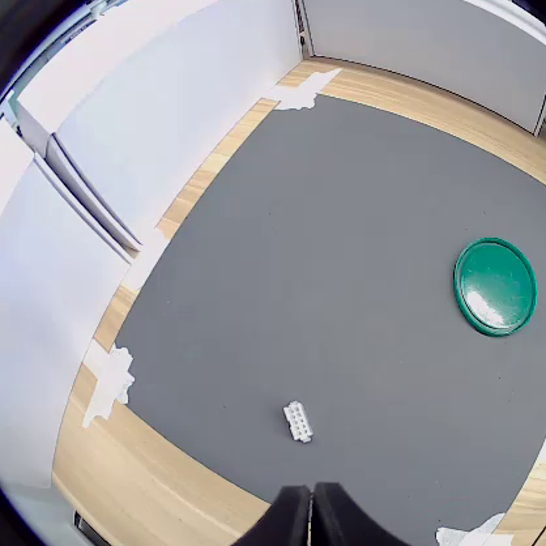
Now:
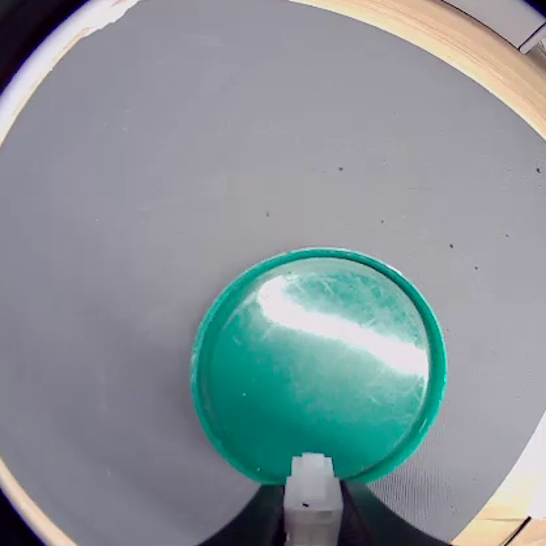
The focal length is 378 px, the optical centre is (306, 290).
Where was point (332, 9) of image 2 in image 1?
[452, 135]
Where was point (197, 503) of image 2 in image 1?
[454, 361]
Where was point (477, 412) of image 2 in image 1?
out of view
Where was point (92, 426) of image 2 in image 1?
[391, 331]
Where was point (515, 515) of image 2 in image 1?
out of view
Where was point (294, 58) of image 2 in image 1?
[450, 166]
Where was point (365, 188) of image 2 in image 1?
[492, 219]
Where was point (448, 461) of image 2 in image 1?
out of view
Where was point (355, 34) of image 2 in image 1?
[468, 151]
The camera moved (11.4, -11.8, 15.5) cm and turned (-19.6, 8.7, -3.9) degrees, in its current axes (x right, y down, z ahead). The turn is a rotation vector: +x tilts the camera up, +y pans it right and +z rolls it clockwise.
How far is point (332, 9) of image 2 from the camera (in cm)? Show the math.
Same point in image 1: (452, 135)
Lens distortion: too large to triangulate
Depth by eye ≈ 13.1 cm
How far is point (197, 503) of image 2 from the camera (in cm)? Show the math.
Same point in image 1: (454, 361)
Lens distortion: too large to triangulate
Depth by eye ≈ 11.8 cm
